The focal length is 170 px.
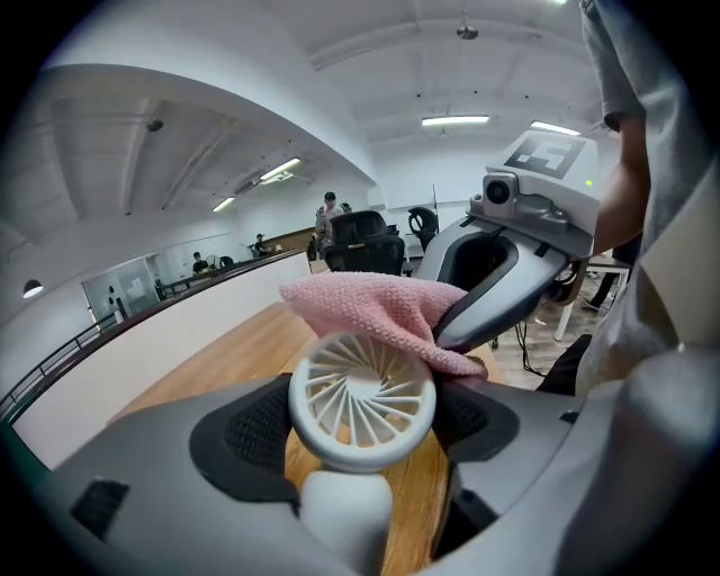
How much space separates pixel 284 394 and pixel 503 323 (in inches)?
4.51

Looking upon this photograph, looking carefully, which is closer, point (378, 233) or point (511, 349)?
point (378, 233)

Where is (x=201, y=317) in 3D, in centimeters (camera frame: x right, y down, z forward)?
(-67.7, 10.8, 57.7)

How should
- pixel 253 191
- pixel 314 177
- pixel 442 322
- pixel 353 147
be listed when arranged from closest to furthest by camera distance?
pixel 442 322, pixel 353 147, pixel 314 177, pixel 253 191

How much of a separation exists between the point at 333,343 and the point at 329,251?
1038 mm

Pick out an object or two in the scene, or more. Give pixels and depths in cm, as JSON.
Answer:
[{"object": "small white fan", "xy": [363, 394], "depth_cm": 6.9}]

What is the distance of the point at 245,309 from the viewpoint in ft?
2.621

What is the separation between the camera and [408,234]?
3.997 meters

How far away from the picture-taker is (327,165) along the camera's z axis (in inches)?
151.14

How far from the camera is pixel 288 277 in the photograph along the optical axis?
1112 mm

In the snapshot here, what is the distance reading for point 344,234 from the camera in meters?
0.960

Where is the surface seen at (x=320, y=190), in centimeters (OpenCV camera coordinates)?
(-106.1, -280.0, 418.7)

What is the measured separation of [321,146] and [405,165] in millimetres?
2769

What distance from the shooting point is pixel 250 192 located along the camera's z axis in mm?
4506

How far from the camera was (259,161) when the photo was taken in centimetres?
321.4

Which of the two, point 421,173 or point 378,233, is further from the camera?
point 421,173

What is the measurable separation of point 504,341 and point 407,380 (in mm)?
1823

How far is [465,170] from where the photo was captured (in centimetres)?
317.4
